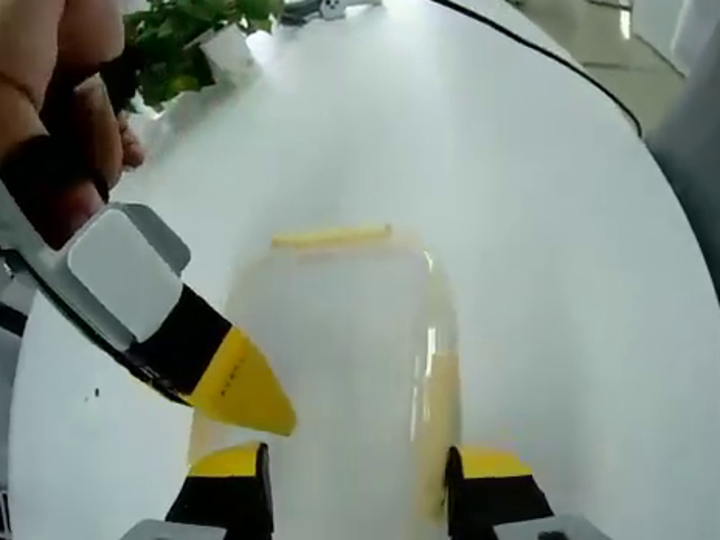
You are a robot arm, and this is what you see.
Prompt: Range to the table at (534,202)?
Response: Approx. 0.211m.

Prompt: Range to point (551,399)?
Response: Approx. 0.151m.

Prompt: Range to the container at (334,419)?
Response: Approx. 0.189m.

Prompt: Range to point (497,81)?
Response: Approx. 0.287m.

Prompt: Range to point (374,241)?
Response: Approx. 0.241m.

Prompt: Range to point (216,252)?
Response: Approx. 0.301m.

